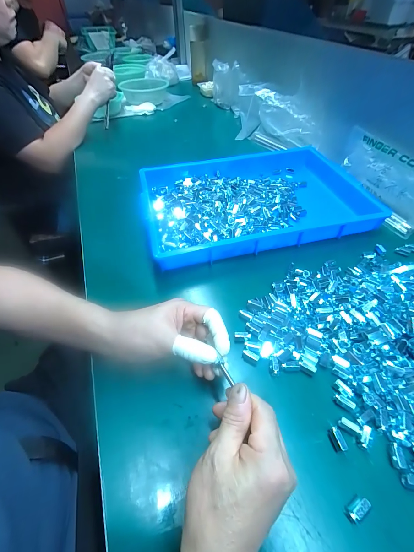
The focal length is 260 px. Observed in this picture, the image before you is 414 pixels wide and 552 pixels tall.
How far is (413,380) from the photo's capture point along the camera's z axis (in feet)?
0.91

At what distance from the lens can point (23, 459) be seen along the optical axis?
282 mm

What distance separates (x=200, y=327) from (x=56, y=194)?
2.561 feet

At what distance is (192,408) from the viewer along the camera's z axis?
293 millimetres

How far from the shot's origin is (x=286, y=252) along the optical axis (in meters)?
0.45

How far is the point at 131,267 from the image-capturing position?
1056mm

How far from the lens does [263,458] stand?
19.3 centimetres

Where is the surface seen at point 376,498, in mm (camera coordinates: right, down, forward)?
(158, 208, 239)

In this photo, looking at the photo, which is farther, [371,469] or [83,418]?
[83,418]

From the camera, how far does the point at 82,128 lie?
73.5 cm

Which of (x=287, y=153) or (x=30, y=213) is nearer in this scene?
(x=287, y=153)

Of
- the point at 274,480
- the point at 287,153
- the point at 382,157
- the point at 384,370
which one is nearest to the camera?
the point at 274,480

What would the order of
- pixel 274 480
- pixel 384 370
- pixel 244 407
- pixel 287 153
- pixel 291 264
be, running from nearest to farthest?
pixel 274 480, pixel 244 407, pixel 384 370, pixel 291 264, pixel 287 153

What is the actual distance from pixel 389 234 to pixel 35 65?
143.4 cm

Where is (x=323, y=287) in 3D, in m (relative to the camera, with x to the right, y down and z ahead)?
(0.172, 0.017, 0.376)

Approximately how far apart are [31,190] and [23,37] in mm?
750

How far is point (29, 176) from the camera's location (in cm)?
77.2

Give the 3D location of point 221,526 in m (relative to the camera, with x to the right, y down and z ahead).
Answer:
(0.010, 0.174, 0.177)

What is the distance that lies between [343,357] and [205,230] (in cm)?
28.4

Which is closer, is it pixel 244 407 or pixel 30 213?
pixel 244 407

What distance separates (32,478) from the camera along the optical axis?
0.927 feet

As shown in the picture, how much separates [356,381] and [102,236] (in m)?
0.94

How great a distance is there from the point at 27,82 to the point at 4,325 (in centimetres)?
91.1
